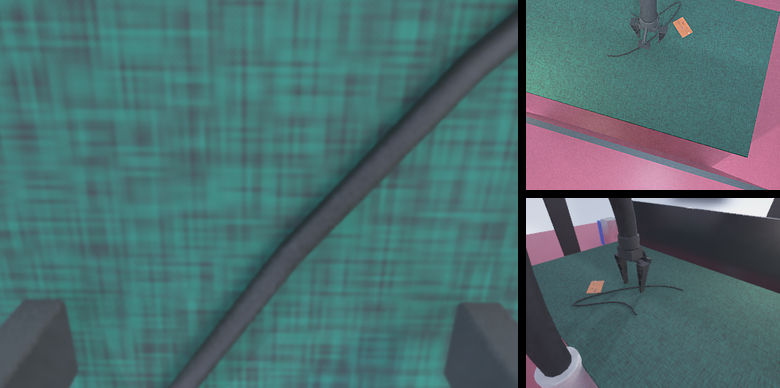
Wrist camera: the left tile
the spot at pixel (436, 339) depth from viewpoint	10.9 centimetres
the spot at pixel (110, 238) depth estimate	9.9 centimetres
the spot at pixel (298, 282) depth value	10.3 centimetres
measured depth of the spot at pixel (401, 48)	8.6 centimetres
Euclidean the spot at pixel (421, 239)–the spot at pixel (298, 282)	3.0 centimetres
